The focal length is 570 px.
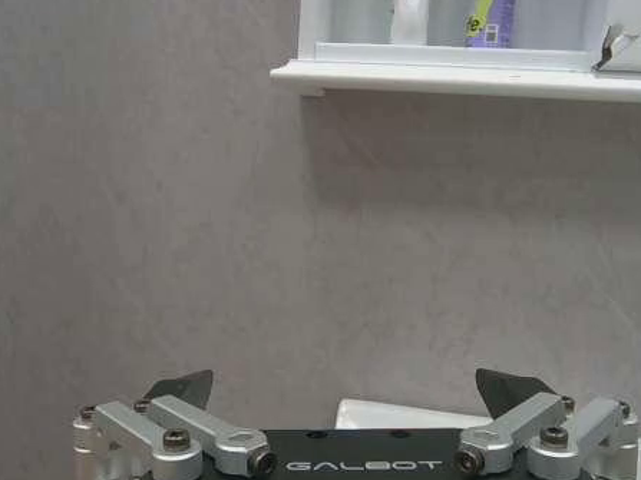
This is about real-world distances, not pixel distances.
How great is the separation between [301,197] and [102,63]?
297 mm

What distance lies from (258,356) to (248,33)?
390mm

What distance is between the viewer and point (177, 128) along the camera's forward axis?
0.68 m

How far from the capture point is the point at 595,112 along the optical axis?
59.8cm

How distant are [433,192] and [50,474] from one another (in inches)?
26.07

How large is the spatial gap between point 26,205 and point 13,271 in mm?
93

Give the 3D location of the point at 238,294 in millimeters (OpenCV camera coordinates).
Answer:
(-102, 68, 700)

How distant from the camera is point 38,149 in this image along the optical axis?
71.6 cm

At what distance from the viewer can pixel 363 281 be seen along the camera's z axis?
0.67 meters

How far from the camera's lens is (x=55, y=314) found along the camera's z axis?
0.75 m

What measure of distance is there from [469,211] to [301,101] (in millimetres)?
230

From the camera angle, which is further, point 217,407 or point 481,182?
point 217,407

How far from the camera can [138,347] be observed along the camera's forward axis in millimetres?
735

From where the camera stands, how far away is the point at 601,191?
607 millimetres

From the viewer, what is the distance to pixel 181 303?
715mm

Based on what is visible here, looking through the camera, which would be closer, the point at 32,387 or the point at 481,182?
the point at 481,182

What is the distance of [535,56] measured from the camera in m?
0.51

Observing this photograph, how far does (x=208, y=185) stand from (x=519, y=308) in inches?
15.57

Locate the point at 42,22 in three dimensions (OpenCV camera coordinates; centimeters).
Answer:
(-34.4, -27.0, 69.2)

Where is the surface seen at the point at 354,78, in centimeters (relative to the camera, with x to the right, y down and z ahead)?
(3.2, -15.0, 52.1)
